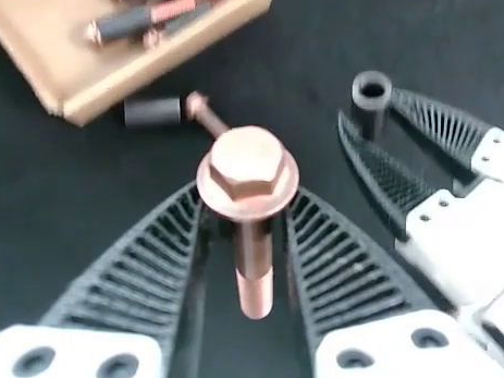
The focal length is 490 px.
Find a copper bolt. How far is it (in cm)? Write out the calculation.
Pixel: (247, 173)
Edge pixels: (210, 208), (293, 196)
Size in the image = sqrt((293 - 210)^2 + (208 - 196)^2) = 84 px
Actual size: about 1.9 cm
Depth = focal length * actual size / size in the image = 490 * 1.9 / 84 = 11.1 cm
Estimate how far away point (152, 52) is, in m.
0.305
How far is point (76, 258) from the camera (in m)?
0.308
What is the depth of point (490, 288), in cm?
19.2
